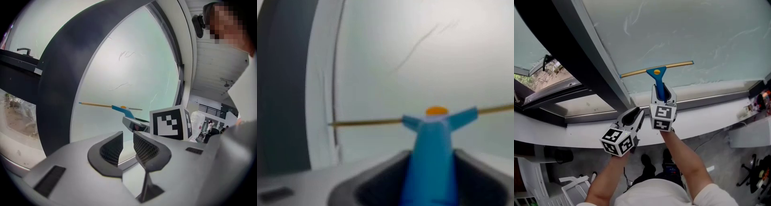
<question>Pick the farther one: the squeegee handle at (429, 194) or the point at (481, 79). Tell me briefly.</question>
<answer>The point at (481, 79) is further.</answer>
<question>Need depth of the point at (340, 27) from the camera. Tell me briefly.</question>
<answer>About 251mm from the camera.</answer>
<question>How far does the camera sit from the point at (491, 70)? Tell me briefly.</question>
<answer>About 142mm from the camera.</answer>
